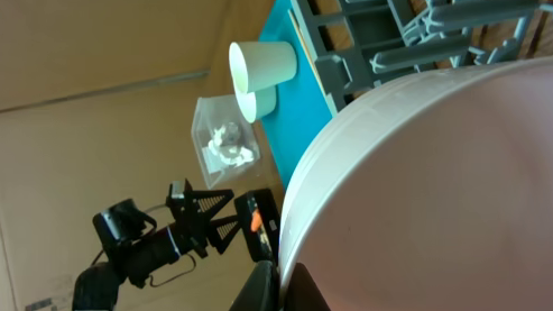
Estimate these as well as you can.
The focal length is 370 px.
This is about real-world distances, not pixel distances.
what is distance between the spot at pixel (282, 295) and the spot at pixel (123, 133)
Answer: ~1076 mm
Does the spot at pixel (123, 133) or the spot at pixel (12, 49) sit farther from the camera?
Answer: The spot at pixel (123, 133)
Check whether the distance from the camera to the spot at pixel (282, 295) exceeds 40 mm. True or false?
Answer: True
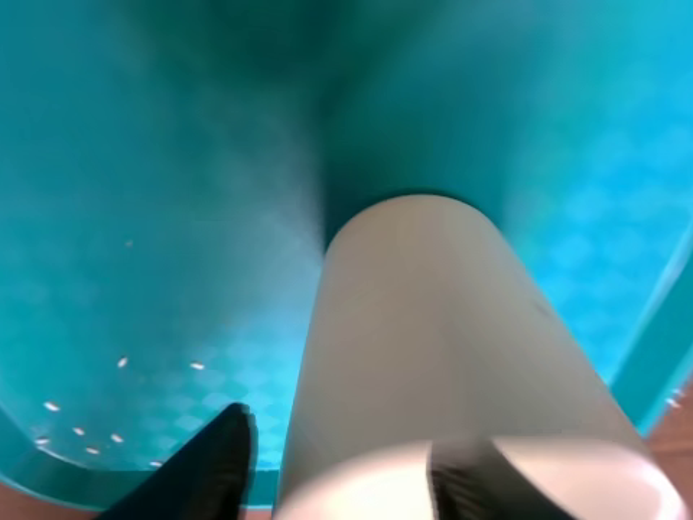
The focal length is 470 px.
what is distance between the spot at pixel (62, 462) and the spot at pixel (498, 41)
Answer: ~275 mm
Does the spot at pixel (367, 405) or the spot at pixel (62, 462) sit farther from the camera?
Answer: The spot at pixel (62, 462)
Check whether the distance from the camera to the spot at pixel (498, 41) exceeds 200 mm. True or false?
Answer: False
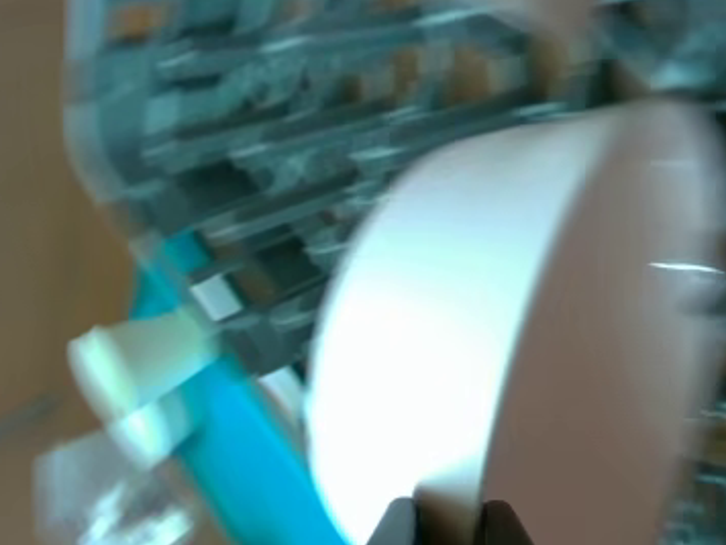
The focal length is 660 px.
what is distance between the spot at pixel (52, 294) and the spot at pixel (1, 72)
Answer: ~393 mm
Does the spot at pixel (52, 294) or the spot at pixel (1, 72) sit farther from the camera?
Answer: The spot at pixel (52, 294)
Check whether the distance from the camera to the spot at pixel (366, 115) exceeds 200 mm. True or false?
Answer: True
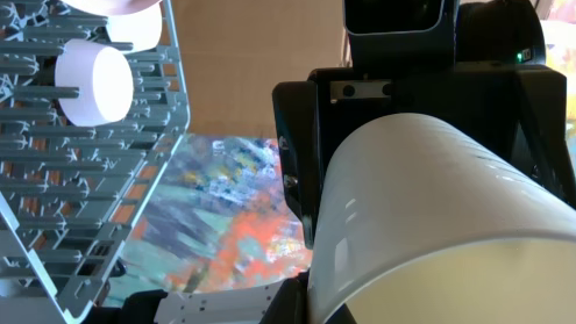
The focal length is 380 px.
what is distance between the spot at pixel (409, 50) and the spot at pixel (201, 216)
Answer: ~1059 mm
Does the spot at pixel (217, 207) or the spot at pixel (409, 50) sit farther from the camera?
Answer: The spot at pixel (217, 207)
Check whether the distance from the camera to the spot at pixel (447, 36) exceeds 80 mm. True or false?
Answer: True
